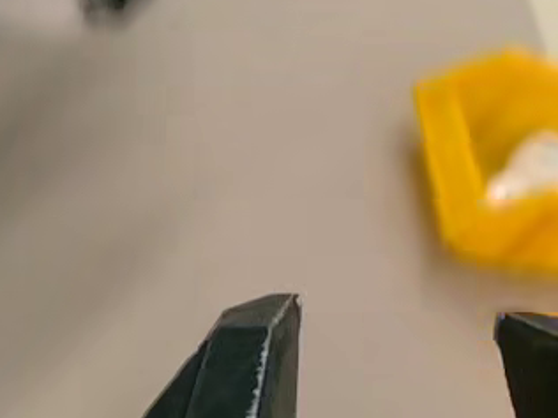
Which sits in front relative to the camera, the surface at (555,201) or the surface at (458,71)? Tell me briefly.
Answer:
The surface at (555,201), it seems.
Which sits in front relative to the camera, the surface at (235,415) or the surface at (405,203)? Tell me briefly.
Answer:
The surface at (235,415), it seems.
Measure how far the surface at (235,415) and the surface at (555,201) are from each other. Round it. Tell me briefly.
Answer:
roughly 0.32m
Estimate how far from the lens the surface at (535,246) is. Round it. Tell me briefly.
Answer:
Its depth is about 0.39m.
